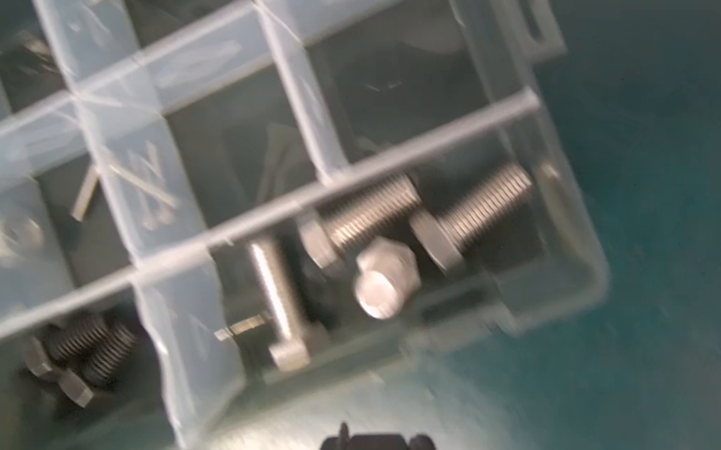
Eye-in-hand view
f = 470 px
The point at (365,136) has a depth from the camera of 20.5 centimetres.
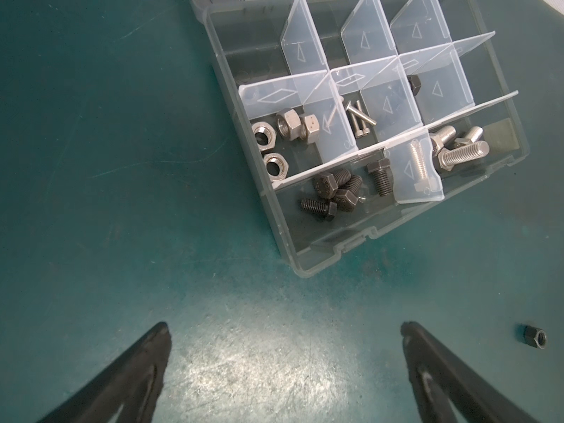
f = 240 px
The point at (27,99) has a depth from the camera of 17.1 centimetres.
